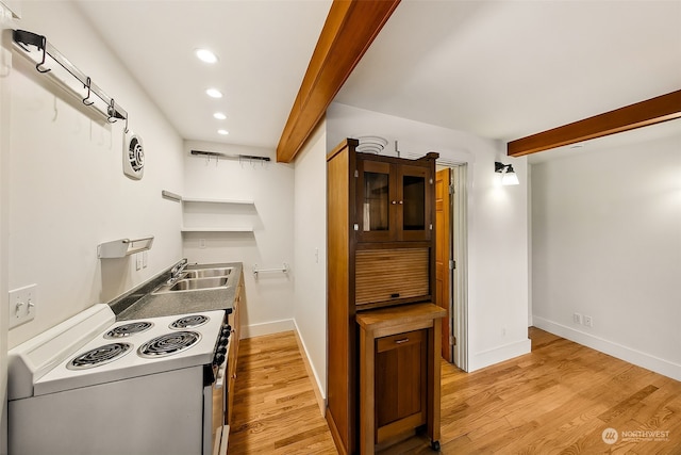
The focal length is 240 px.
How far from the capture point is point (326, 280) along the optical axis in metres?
1.93

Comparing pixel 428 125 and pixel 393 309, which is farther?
pixel 428 125

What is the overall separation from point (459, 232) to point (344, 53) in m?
2.16

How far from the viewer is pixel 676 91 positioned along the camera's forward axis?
1747 millimetres

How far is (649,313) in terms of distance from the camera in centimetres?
265

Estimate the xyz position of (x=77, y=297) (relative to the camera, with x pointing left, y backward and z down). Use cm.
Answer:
(129, -117, 35)

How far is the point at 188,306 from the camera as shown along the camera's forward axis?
5.33ft

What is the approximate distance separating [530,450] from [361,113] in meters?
2.82

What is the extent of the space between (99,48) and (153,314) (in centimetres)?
157

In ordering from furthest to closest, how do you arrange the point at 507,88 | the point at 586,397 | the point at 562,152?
the point at 562,152
the point at 586,397
the point at 507,88

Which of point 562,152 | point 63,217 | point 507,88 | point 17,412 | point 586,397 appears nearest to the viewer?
point 17,412

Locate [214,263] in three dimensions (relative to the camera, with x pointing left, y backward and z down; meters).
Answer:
(1.67, -3.16, 0.48)

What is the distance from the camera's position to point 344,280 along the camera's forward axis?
161 centimetres

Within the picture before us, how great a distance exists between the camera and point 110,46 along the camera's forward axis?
1414 millimetres

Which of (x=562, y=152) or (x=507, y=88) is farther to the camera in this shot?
(x=562, y=152)

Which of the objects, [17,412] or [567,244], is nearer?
[17,412]

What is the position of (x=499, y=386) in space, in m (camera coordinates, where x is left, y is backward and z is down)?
(-1.54, -2.31, 1.54)

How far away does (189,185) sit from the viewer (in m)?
3.08

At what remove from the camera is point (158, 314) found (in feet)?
4.91

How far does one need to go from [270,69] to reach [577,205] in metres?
4.10

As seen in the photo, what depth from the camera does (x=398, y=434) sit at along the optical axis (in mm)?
1698

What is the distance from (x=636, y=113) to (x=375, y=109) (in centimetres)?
211

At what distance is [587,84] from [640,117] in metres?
0.65
